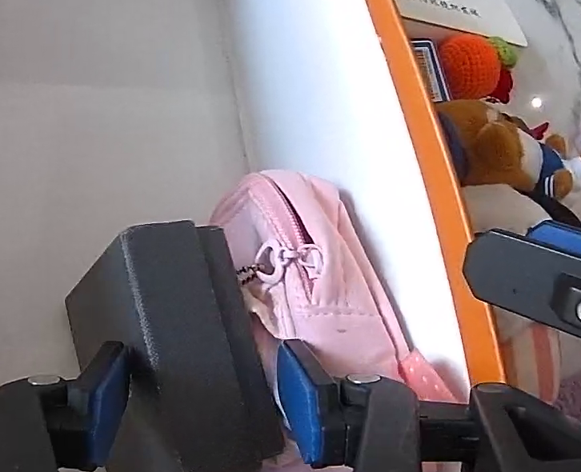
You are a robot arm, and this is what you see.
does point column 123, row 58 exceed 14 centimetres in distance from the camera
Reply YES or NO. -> YES
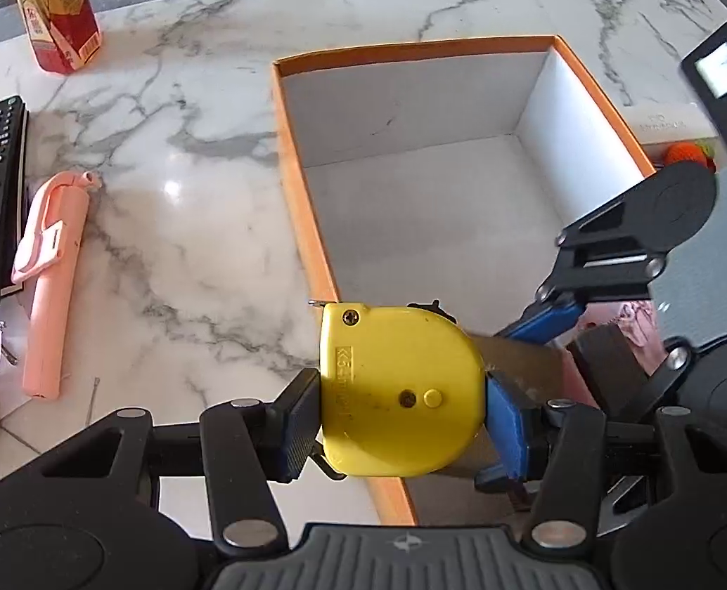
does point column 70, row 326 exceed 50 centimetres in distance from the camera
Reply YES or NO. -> NO
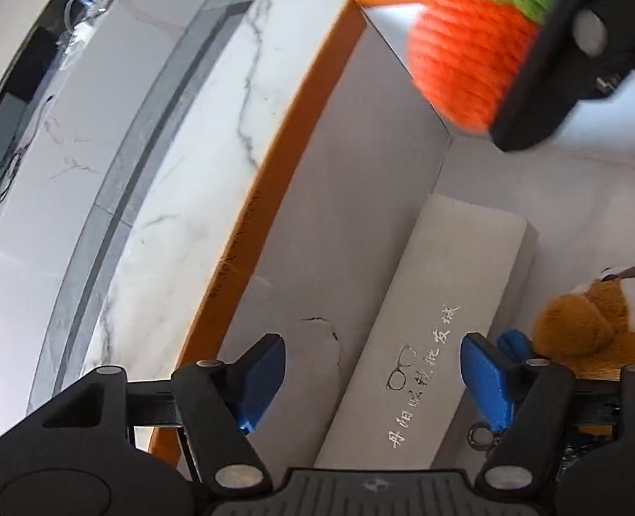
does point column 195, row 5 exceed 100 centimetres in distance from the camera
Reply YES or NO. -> YES
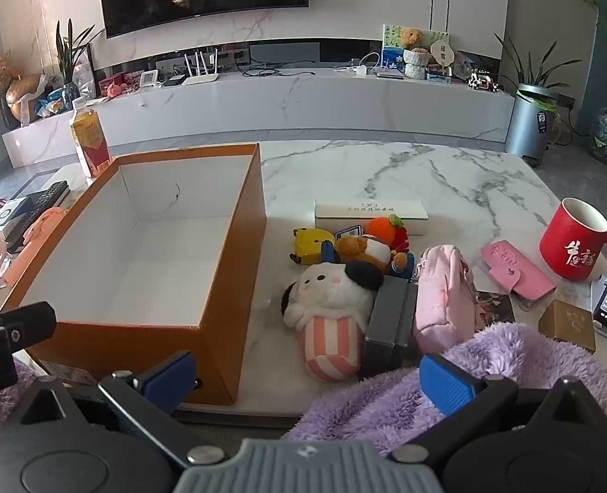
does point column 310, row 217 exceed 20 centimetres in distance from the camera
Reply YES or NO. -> YES
